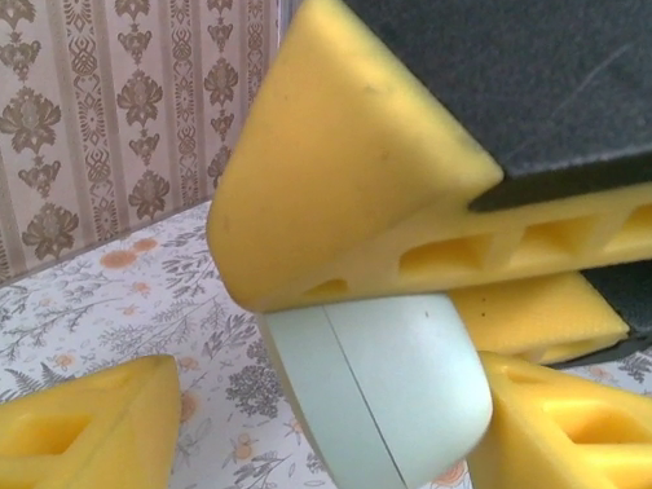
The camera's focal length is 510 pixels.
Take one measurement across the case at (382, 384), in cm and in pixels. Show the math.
Real span ≈ 2.8 cm
Edge pixels: (300, 420), (472, 345)
Span in pixels = √((472 - 300)² + (420 - 345)²) = 188 px
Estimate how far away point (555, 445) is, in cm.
6.2
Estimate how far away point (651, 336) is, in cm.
9.8
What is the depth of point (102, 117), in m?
0.615
